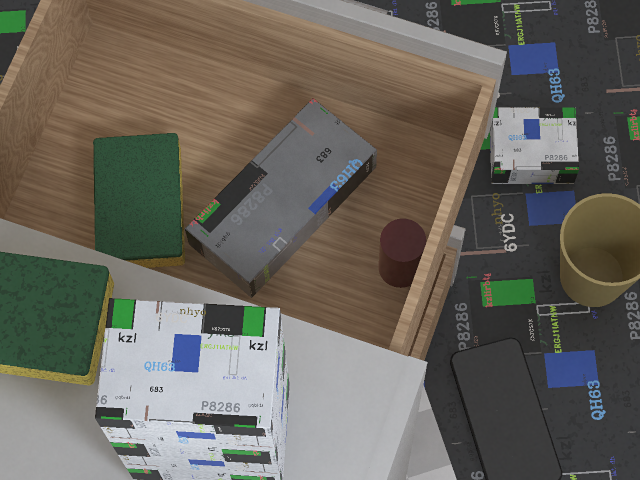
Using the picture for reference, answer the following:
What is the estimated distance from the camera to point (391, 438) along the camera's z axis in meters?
0.999

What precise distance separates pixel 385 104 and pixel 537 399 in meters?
0.386

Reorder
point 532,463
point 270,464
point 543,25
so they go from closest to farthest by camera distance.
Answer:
point 270,464, point 532,463, point 543,25

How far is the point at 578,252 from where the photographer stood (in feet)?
4.973

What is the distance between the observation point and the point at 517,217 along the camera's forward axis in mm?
1534

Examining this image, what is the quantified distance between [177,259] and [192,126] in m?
0.119

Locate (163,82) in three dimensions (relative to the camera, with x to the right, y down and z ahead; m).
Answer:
(-0.125, -0.126, 1.248)

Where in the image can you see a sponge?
(139, 199)

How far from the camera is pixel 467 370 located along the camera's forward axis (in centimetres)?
147.2

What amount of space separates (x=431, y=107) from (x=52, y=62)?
0.965 ft

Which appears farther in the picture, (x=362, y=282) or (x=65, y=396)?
(x=362, y=282)

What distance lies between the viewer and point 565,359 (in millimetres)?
1483

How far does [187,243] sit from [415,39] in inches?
9.43

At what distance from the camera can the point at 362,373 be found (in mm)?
1014

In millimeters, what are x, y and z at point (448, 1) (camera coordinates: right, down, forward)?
(133, -248, 1618)

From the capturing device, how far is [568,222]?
1.432 meters

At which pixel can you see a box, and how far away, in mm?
[194,390], 838 mm

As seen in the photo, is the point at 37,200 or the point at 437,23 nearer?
the point at 37,200

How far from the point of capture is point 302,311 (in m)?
1.179
